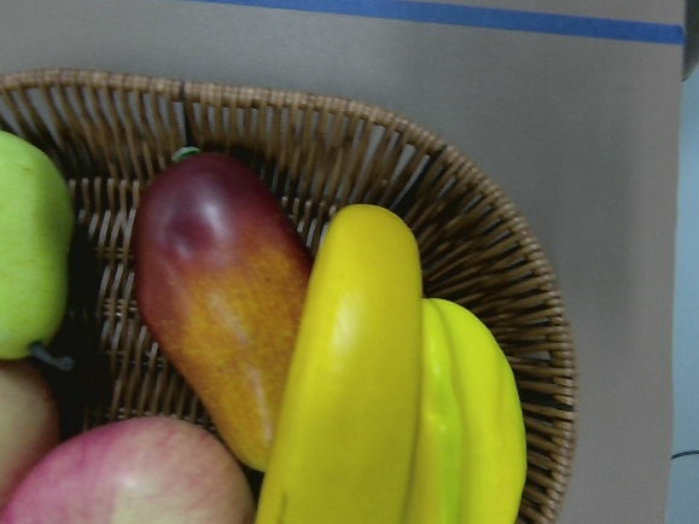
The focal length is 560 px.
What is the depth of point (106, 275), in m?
0.24
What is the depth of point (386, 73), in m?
0.26
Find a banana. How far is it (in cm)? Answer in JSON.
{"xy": [343, 444], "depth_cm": 13.3}
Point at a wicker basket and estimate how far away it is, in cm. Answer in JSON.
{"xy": [327, 153], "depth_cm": 22.7}
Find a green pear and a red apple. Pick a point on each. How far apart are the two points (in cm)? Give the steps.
Green pear: at (16, 199), depth ≈ 19.1 cm
Red apple: at (147, 471), depth ≈ 16.3 cm
Gap across the image ≈ 9.9 cm
Depth gap = 19.1 - 16.3 = 2.8 cm
Straight-line distance = sqrt(gap across the image^2 + depth gap^2) = sqrt(9.9^2 + 2.8^2) = 10.3 cm
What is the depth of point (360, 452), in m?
0.13
